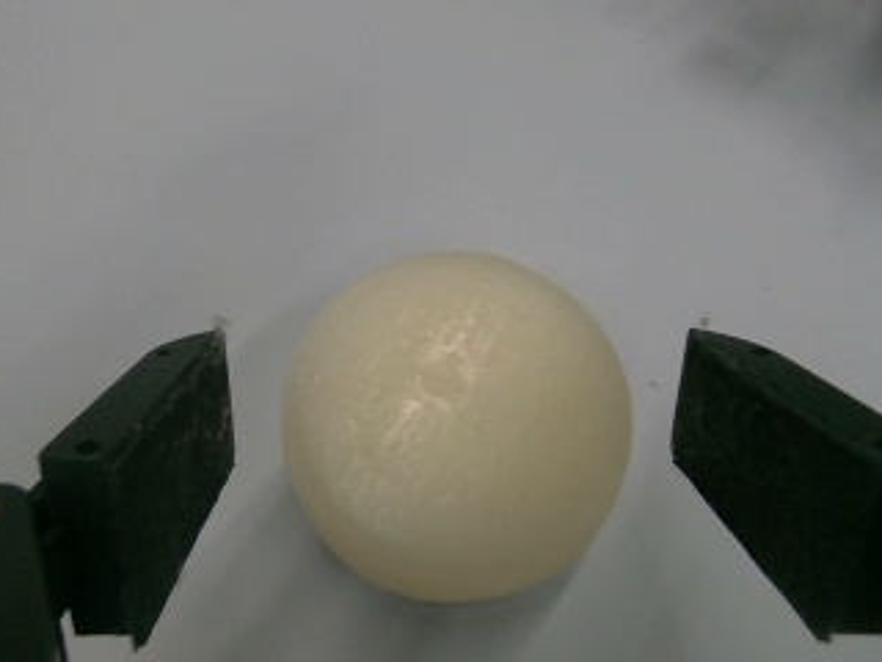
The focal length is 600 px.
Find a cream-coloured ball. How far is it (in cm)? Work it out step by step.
Pixel: (458, 404)
Opposite edges: (457, 255), (457, 599)
Apparent span = 599 - 255 = 344 px
Real span ≈ 6.5 cm
Depth = focal length * real span / apparent span = 600 * 6.5 / 344 = 11.3 cm
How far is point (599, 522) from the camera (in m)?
0.109
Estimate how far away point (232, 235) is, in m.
0.163
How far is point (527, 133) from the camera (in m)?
0.181
